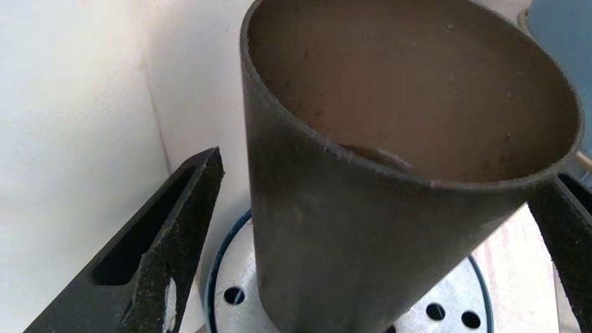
1. Am I right that the cup near (341,250) is closer to the camera than the point at (253,327), or not? Yes or no?
Yes.
2. Between the point at (405,274) and the point at (575,64), what's closest to the camera?
The point at (405,274), it seems.
3. I'd like to know the distance between the cup near (341,250) and the point at (575,64). I need it in cm.
Around 74.7 centimetres, point to point.
4. Work out which of the point at (147,162) and the point at (353,59) is closer to the camera.
The nearer one is the point at (147,162).
5. Estimate depth: the point at (134,143). I need it in cm.
It's 9.4 centimetres away.
6. Judge whether the point at (223,110) lies more than 30 centimetres away from the camera. Yes or no?
No.
7. Work out how far the point at (253,327) is from the point at (353,59). I need it in cm.
Roughly 10.2 centimetres in a straight line.
